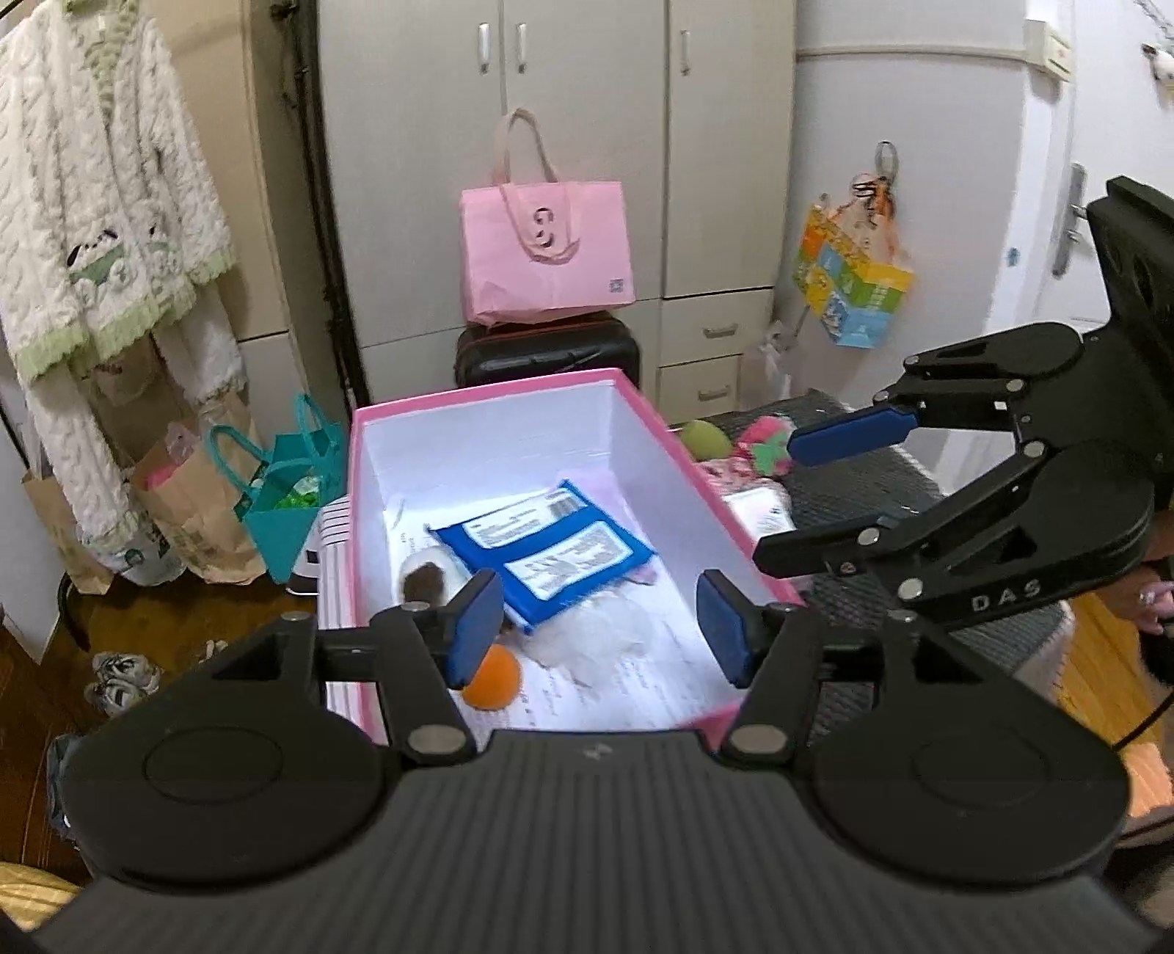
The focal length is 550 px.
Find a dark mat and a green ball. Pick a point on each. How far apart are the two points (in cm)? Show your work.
Dark mat: at (865, 484), depth ≈ 48.3 cm
Green ball: at (704, 439), depth ≈ 49.2 cm
Gap in the image plane ≈ 16.7 cm
Depth gap = 49.2 - 48.3 = 0.9 cm
Distance = √(gap in the image plane² + depth gap²) = √(16.7² + 0.9²) = 16.7 cm
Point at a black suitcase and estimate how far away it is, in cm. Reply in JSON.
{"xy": [546, 354], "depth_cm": 101.3}
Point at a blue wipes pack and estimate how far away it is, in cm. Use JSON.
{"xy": [546, 558], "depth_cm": 31.8}
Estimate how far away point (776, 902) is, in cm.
3.4
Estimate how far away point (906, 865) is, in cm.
3.5
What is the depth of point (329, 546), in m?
0.42
